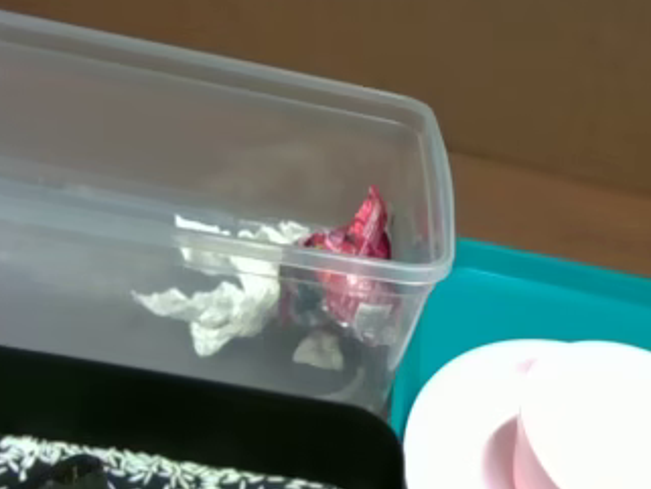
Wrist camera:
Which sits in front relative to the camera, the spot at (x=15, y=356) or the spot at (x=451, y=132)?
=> the spot at (x=15, y=356)
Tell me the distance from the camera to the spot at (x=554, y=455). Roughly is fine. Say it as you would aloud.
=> twenty-six centimetres
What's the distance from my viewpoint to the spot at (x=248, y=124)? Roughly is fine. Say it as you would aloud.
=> forty-one centimetres
